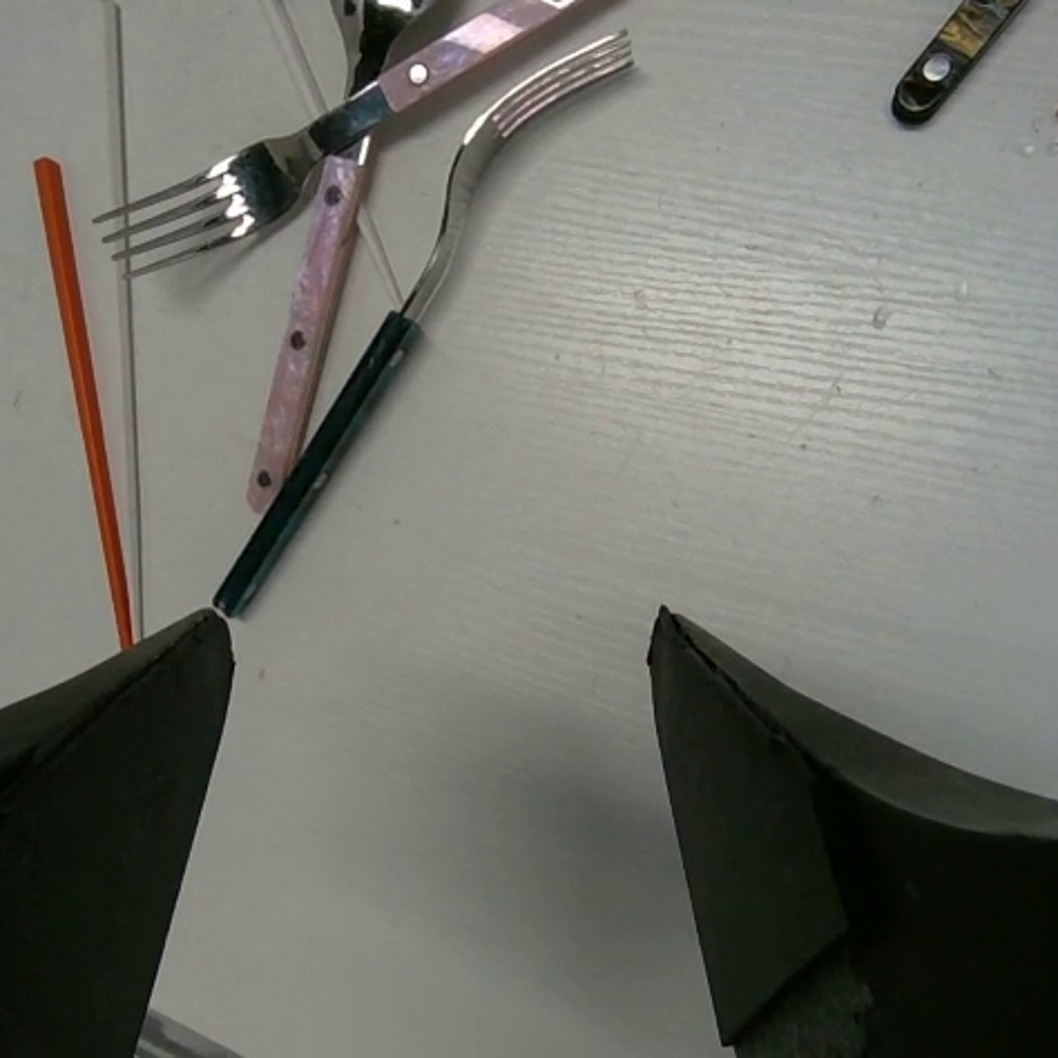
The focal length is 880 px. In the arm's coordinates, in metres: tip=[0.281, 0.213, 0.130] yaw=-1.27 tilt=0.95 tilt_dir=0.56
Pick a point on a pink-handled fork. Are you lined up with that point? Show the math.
Pink-handled fork: pixel (242, 190)
Where the gripper would land, going straight down: (588, 597)
Error right in the image ≈ -0.112 m
Error up in the image ≈ 0.129 m
Image right, in the arm's axes = (cos(yaw), sin(yaw)) = (cos(-1.27), sin(-1.27)) = (0.296, -0.955)
Image up, in the arm's axes = (-sin(yaw), cos(yaw)) = (0.955, 0.296)
Move = error right × image right + error up × image up = -0.112 × (0.296, -0.955) + 0.129 × (0.955, 0.296) = (0.090, 0.145) m
New position = tip + move = (0.281, 0.213) + (0.090, 0.145) = (0.371, 0.358) m
Distance to move = √(0.090² + 0.145²) = 0.171 m
Lined up (within 0.02 m)? 0.171 ≥ 0.02, so no
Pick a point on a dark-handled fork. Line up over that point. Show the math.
Dark-handled fork: pixel (347, 422)
Where the gripper would land, going straight down: (588, 597)
Error right in the image ≈ -0.074 m
Error up in the image ≈ 0.052 m
Image right, in the arm's axes = (cos(yaw), sin(yaw)) = (cos(-1.27), sin(-1.27)) = (0.296, -0.955)
Image up, in the arm's axes = (-sin(yaw), cos(yaw)) = (0.955, 0.296)
Move = error right × image right + error up × image up = -0.074 × (0.296, -0.955) + 0.052 × (0.955, 0.296) = (0.028, 0.086) m
New position = tip + move = (0.281, 0.213) + (0.028, 0.086) = (0.309, 0.299) m
Distance to move = √(0.028² + 0.086²) = 0.090 m
Lined up before moving (within 0.02 m)? 0.090 ≥ 0.02, so no
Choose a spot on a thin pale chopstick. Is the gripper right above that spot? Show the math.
Thin pale chopstick: pixel (126, 322)
Where the gripper would land, going straight down: (588, 597)
Error right in the image ≈ -0.167 m
Error up in the image ≈ 0.093 m
Image right, in the arm's axes = (cos(yaw), sin(yaw)) = (cos(-1.27), sin(-1.27)) = (0.296, -0.955)
Image up, in the arm's axes = (-sin(yaw), cos(yaw)) = (0.955, 0.296)
Move = error right × image right + error up × image up = -0.167 × (0.296, -0.955) + 0.093 × (0.955, 0.296) = (0.039, 0.187) m
New position = tip + move = (0.281, 0.213) + (0.039, 0.187) = (0.320, 0.400) m
Distance to move = √(0.039² + 0.187²) = 0.191 m
Lined up (within 0.02 m)? 0.191 ≥ 0.02, so no
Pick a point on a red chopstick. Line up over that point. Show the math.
Red chopstick: pixel (85, 411)
Where the gripper would land, going straight down: (588, 597)
Error right in the image ≈ -0.182 m
Error up in the image ≈ 0.062 m
Image right, in the arm's axes = (cos(yaw), sin(yaw)) = (cos(-1.27), sin(-1.27)) = (0.296, -0.955)
Image up, in the arm's axes = (-sin(yaw), cos(yaw)) = (0.955, 0.296)
Move = error right × image right + error up × image up = -0.182 × (0.296, -0.955) + 0.062 × (0.955, 0.296) = (0.005, 0.192) m
New position = tip + move = (0.281, 0.213) + (0.005, 0.192) = (0.286, 0.405) m
Distance to move = √(0.005² + 0.192²) = 0.192 m
Lined up before moving (within 0.02 m)? 0.192 ≥ 0.02, so no
